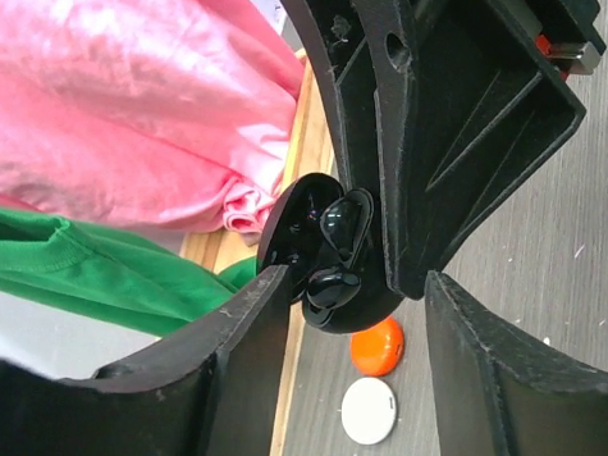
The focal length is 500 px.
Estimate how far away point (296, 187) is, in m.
0.16
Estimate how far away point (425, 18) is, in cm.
12.2
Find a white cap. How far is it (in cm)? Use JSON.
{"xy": [369, 404], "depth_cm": 38.8}
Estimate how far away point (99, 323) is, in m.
0.63
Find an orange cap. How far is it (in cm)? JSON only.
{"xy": [378, 347], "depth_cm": 39.5}
